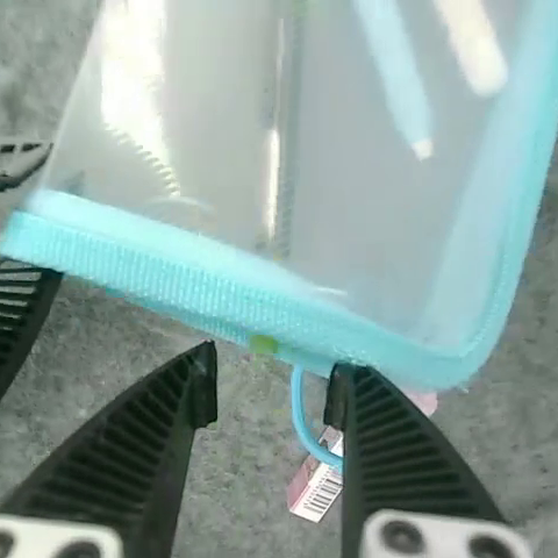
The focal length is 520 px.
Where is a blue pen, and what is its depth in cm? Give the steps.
Position in the image: (390, 47)
Endpoints: (381, 82), (417, 70)
Size in pixels = √((417 - 381)² + (82 - 70)²) = 38 px
Physical size ≈ 1.3 cm
Depth = focal length · physical size / size in pixels = 520 · 1.3 / 38 = 17.8 cm
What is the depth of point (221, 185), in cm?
18.6
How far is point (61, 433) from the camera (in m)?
0.24
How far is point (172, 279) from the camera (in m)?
0.13
